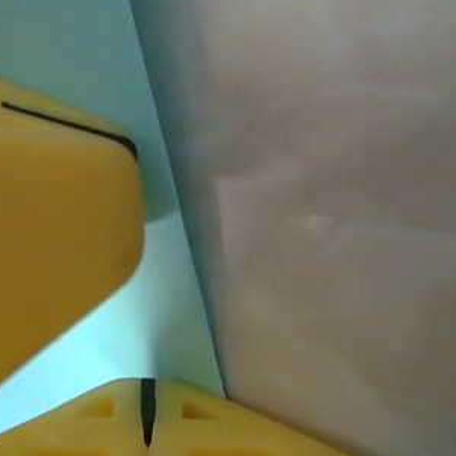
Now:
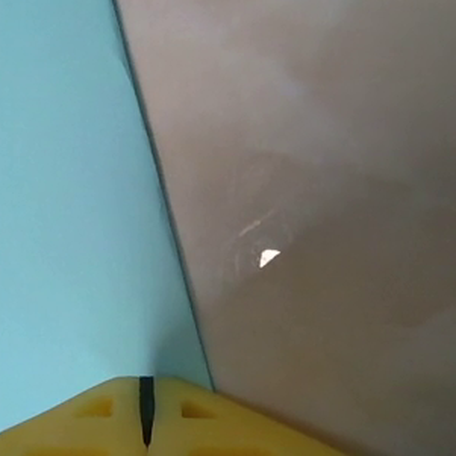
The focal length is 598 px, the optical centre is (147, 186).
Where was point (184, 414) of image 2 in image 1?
on the gripper
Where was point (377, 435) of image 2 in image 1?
moved
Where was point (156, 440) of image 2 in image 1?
on the gripper
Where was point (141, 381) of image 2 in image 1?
on the gripper
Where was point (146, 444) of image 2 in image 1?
on the gripper
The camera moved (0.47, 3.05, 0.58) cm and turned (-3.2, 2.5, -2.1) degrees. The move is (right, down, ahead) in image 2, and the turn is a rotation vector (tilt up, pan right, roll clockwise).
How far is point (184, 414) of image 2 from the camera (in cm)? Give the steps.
Same point in image 1: it moves with the camera, so can't triangulate
Estimated depth ≈ 8.0 cm
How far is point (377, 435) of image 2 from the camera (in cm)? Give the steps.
Same point in image 1: it moved, so can't triangulate
Estimated depth ≈ 6.9 cm
